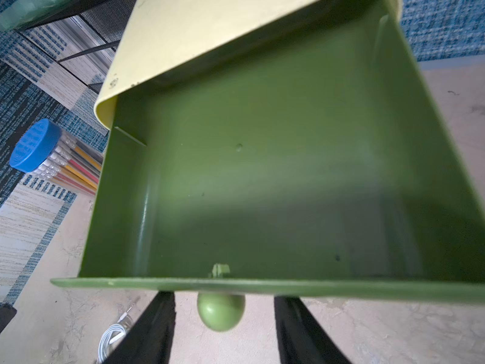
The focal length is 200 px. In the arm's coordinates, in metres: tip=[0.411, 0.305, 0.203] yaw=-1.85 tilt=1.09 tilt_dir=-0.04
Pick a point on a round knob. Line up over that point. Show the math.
Round knob: pixel (220, 311)
Spot straight below the gripper: (226, 296)
Error right in the image ≈ -0.005 m
Error up in the image ≈ -0.005 m
Image right, in the arm's axes = (cos(yaw), sin(yaw)) = (cos(-1.85), sin(-1.85)) = (-0.276, -0.961)
Image up, in the arm's axes = (-sin(yaw), cos(yaw)) = (0.961, -0.276)
Move = error right · image right + error up · image up = -0.005 · (-0.276, -0.961) + (-0.005) · (0.961, -0.276) = (-0.003, 0.006) m
New position = tip + move = (0.411, 0.305) + (-0.003, 0.006) = (0.408, 0.311) m
Length of the move = √((-0.003)² + 0.006²) = 0.007 m
Lined up already (within 0.02 m)? 0.007 < 0.02, so yes
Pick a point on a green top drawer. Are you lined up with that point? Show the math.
Green top drawer: pixel (284, 173)
Spot straight below the gripper: (226, 296)
Error right in the image ≈ 0.033 m
Error up in the image ≈ 0.063 m
Image right, in the arm's axes = (cos(yaw), sin(yaw)) = (cos(-1.85), sin(-1.85)) = (-0.276, -0.961)
Image up, in the arm's axes = (-sin(yaw), cos(yaw)) = (0.961, -0.276)
Move = error right · image right + error up · image up = 0.033 · (-0.276, -0.961) + 0.063 · (0.961, -0.276) = (0.051, -0.049) m
New position = tip + move = (0.411, 0.305) + (0.051, -0.049) = (0.462, 0.256) m
Length of the move = √(0.051² + (-0.049)²) = 0.071 m
Lined up (within 0.02 m)? 0.071 ≥ 0.02, so no
